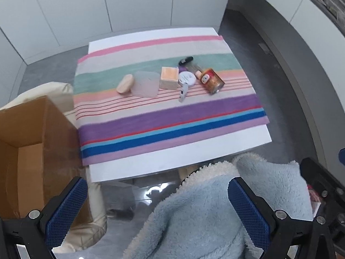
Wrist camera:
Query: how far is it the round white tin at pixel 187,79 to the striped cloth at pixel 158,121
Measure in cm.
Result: ~16.5 cm
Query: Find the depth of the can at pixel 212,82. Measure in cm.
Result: ~46.5 cm
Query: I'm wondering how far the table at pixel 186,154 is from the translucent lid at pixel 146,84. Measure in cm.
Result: ~23.1 cm
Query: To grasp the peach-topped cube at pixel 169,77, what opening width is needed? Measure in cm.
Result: ~5.1 cm
